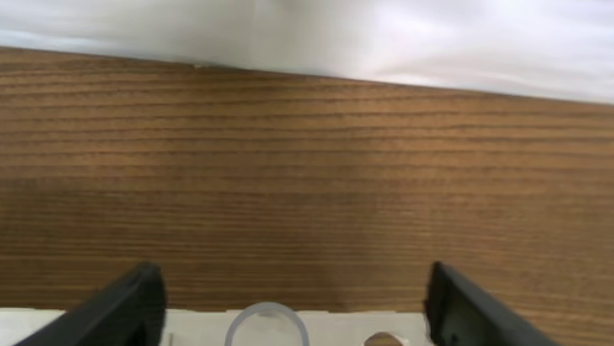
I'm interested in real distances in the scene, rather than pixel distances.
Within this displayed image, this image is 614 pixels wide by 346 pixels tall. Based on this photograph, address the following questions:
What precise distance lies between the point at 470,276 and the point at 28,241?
0.23m

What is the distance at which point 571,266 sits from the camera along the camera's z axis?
9.39 inches

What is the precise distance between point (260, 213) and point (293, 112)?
2.62 inches

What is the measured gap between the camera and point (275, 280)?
8.21 inches

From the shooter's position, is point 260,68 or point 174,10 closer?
point 174,10

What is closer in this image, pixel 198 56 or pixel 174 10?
pixel 174 10

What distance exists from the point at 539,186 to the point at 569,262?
0.154 ft

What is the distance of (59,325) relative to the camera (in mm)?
66

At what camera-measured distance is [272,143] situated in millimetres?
236

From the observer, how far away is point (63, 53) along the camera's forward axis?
23.6 cm

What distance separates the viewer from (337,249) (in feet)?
0.72

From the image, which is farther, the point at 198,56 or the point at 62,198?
the point at 198,56

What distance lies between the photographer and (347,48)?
236mm

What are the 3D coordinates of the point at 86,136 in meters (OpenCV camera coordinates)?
(-0.123, -0.021, 0.220)

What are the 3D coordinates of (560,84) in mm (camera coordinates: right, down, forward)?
(165, -58, 266)

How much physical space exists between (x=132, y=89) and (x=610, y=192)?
0.997 feet

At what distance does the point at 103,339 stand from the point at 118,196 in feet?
0.51

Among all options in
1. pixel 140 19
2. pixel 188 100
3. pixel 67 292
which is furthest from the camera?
pixel 188 100

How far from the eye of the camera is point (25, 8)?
20.6 centimetres

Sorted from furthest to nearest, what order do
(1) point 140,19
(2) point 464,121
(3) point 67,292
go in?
(2) point 464,121 → (1) point 140,19 → (3) point 67,292

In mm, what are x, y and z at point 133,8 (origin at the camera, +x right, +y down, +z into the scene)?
(-91, -87, 206)

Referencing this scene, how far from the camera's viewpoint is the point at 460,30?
8.75 inches
